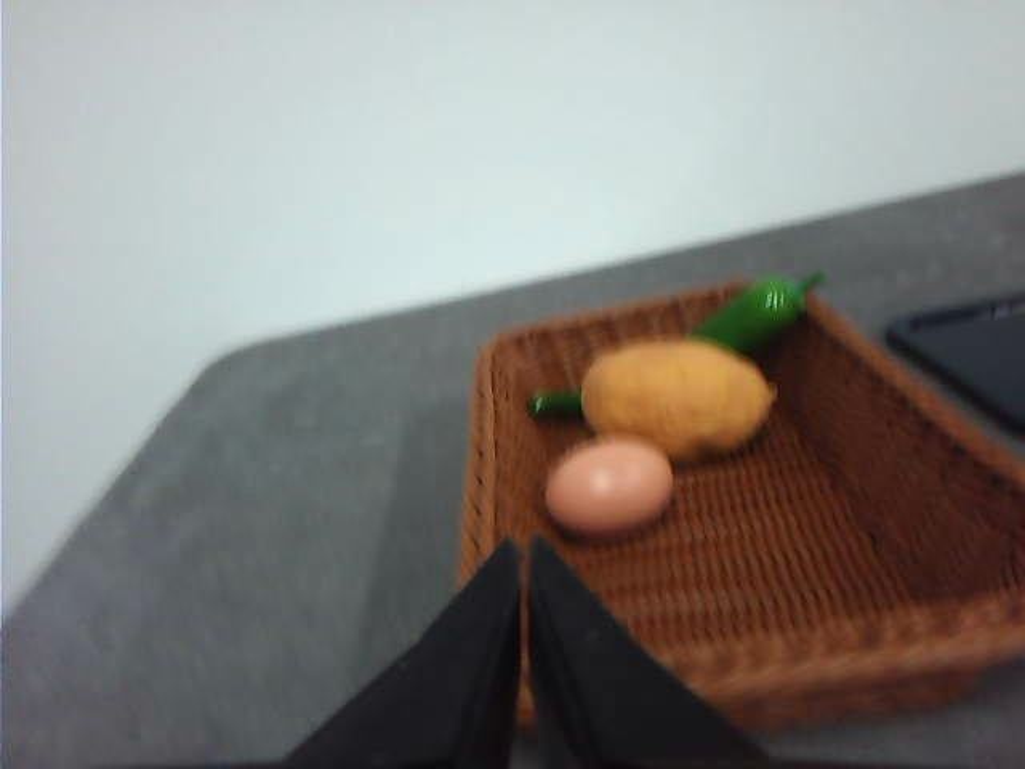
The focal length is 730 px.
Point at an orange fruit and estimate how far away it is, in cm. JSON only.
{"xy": [676, 394], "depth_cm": 34.8}
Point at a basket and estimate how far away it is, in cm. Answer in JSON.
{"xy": [833, 481], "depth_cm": 34.1}
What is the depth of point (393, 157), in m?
0.67
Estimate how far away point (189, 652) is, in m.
0.34
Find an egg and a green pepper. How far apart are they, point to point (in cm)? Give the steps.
Egg: at (609, 484), depth ≈ 32.1 cm
Green pepper: at (763, 311), depth ≈ 39.6 cm
Offset in the image plane ≈ 12.5 cm
Depth offset = 39.6 - 32.1 = 7.5 cm
Total distance = √(offset in the image plane² + depth offset²) = √(12.5² + 7.5²) = 14.6 cm
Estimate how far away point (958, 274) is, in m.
0.54
